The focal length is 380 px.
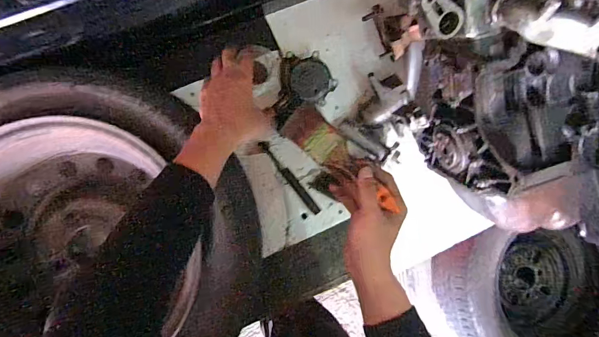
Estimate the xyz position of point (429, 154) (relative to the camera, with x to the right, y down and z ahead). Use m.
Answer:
(0.237, -0.025, 0.708)

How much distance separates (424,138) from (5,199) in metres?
0.721

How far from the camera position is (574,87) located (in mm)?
571

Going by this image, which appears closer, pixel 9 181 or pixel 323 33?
pixel 9 181

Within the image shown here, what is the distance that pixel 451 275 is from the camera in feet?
3.230

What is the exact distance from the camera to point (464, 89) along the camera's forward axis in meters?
0.574

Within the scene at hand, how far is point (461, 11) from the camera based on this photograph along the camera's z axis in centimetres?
51.7

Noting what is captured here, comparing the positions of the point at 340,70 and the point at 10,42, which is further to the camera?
the point at 340,70

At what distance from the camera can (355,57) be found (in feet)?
2.553

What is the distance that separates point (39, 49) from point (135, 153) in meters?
0.185

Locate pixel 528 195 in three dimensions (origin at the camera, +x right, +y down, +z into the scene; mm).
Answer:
(358, 43, 607)

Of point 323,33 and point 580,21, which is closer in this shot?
point 580,21

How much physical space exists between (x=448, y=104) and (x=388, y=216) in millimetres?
256

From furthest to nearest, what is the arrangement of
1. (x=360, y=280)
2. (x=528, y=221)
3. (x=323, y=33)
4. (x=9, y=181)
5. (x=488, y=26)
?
1. (x=323, y=33)
2. (x=528, y=221)
3. (x=9, y=181)
4. (x=488, y=26)
5. (x=360, y=280)

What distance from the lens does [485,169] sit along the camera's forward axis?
1.914ft

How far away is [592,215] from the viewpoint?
575 mm

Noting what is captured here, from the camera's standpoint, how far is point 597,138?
0.557m

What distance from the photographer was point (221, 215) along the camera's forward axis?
0.557m

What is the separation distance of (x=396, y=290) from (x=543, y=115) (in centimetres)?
35.5

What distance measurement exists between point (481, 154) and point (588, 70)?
0.191 metres

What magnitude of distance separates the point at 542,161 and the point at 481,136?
3.99 inches

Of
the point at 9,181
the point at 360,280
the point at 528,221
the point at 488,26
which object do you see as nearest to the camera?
the point at 360,280

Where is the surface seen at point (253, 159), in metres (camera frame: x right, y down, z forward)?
(-0.088, -0.017, 0.723)
